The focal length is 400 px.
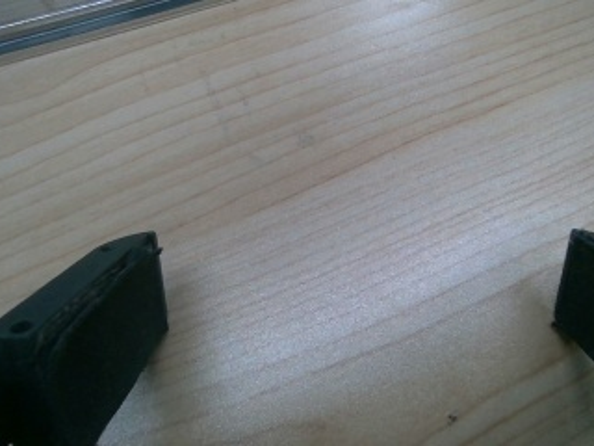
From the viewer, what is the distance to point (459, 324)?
0.311 ft

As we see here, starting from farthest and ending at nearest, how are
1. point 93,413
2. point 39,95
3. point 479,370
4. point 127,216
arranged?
point 39,95 → point 127,216 → point 479,370 → point 93,413

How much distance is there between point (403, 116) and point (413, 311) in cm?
6.1

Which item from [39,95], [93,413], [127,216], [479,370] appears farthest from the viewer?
[39,95]

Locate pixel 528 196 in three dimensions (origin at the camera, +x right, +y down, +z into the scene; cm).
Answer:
(6.4, -0.7, 10.9)

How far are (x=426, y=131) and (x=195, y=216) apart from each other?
72 mm

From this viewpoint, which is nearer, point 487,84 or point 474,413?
point 474,413

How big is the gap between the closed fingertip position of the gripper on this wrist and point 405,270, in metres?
0.017

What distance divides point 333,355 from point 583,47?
13.3 cm

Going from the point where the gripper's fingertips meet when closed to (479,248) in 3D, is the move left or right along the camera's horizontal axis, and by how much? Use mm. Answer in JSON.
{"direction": "right", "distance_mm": 32}

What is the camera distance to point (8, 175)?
12.2cm

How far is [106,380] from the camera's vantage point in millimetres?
69

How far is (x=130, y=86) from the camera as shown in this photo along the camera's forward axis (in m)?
0.135

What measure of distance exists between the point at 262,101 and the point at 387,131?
4.0 cm

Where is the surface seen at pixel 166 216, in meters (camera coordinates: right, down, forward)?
(-0.036, -0.002, 0.113)

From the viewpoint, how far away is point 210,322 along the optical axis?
99 mm

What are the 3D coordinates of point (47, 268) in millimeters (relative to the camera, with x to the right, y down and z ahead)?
(-65, 12, 108)

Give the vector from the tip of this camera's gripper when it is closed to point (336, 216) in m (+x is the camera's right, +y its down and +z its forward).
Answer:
(-0.005, -0.009, -0.003)

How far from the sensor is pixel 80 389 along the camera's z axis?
2.47 inches

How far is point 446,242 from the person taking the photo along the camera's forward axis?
104 mm

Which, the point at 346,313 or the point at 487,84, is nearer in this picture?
the point at 346,313

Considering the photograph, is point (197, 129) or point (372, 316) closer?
point (372, 316)

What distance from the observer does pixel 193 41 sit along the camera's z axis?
143 millimetres

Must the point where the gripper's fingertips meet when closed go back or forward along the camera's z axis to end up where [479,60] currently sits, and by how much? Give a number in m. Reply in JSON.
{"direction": "forward", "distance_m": 0.019}

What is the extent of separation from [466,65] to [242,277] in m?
0.100

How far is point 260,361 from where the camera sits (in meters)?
0.094
